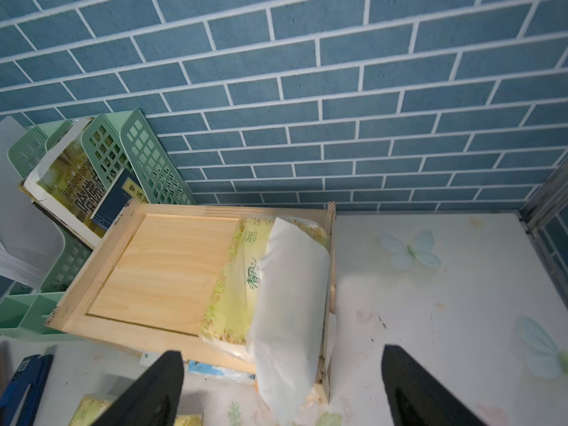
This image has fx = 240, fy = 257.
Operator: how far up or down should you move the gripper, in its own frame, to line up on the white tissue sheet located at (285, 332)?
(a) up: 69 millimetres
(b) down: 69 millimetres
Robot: (b) down: 69 millimetres
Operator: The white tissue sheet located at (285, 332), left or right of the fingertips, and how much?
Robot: Right: 6 millimetres
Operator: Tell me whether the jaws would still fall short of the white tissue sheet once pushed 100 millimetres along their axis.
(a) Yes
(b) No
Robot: (b) No
